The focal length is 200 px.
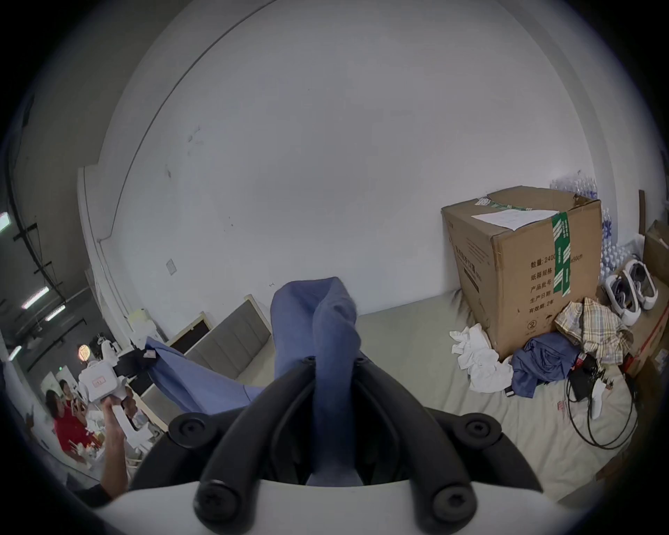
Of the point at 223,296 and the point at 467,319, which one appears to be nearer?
the point at 467,319

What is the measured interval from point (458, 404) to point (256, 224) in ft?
4.86

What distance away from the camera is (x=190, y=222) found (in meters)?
1.50

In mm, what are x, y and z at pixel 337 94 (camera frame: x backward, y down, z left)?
(-840, -980, -19)

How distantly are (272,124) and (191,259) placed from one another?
1497 millimetres

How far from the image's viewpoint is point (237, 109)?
3.275 ft

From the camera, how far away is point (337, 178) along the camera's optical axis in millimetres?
1046

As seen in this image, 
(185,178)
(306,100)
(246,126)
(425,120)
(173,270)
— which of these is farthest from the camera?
(173,270)

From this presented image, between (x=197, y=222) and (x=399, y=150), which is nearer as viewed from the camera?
(x=399, y=150)

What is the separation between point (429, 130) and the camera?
797mm

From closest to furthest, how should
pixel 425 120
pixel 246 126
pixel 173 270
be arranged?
pixel 425 120 → pixel 246 126 → pixel 173 270

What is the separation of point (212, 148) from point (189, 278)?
1382 mm

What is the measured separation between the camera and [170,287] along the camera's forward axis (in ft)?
6.68

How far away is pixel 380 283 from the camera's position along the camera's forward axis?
4.001 feet

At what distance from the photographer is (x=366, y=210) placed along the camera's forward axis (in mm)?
1072

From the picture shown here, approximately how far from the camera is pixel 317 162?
3.405ft

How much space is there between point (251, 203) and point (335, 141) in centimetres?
69.8

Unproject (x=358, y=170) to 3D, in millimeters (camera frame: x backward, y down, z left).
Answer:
(-999, -533, -131)

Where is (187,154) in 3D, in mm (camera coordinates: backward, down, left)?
(-1240, -1003, 1295)

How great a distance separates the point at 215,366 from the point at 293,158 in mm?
1409

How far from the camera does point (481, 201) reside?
0.81 metres

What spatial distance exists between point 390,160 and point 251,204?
947mm
